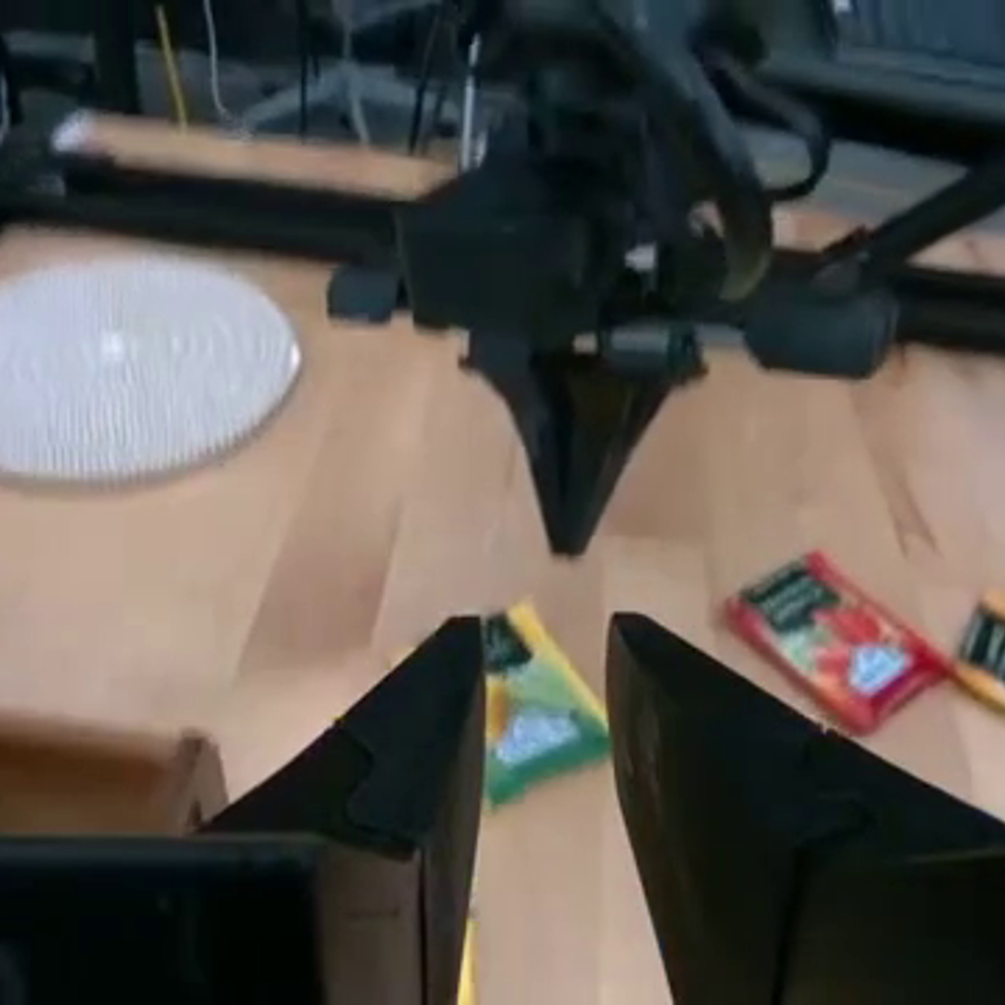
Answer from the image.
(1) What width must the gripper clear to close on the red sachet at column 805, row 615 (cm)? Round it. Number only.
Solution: 7
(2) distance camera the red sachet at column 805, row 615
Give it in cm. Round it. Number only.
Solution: 39
